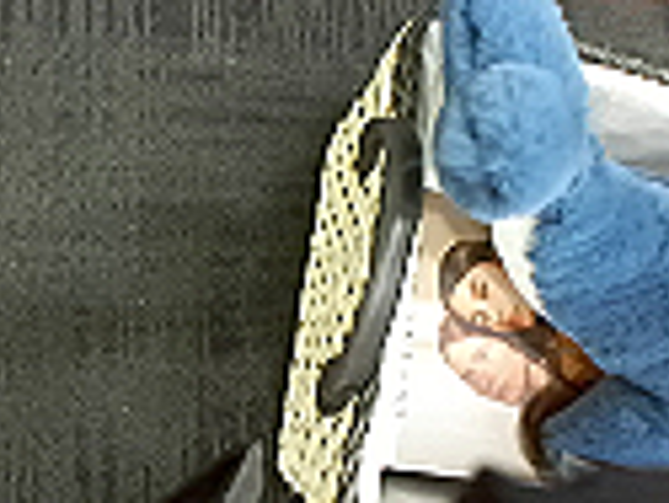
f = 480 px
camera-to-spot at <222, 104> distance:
15.5 inches
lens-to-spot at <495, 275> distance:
12.2 inches
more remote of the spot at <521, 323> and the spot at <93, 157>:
The spot at <93, 157>
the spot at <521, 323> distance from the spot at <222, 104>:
11.1 inches
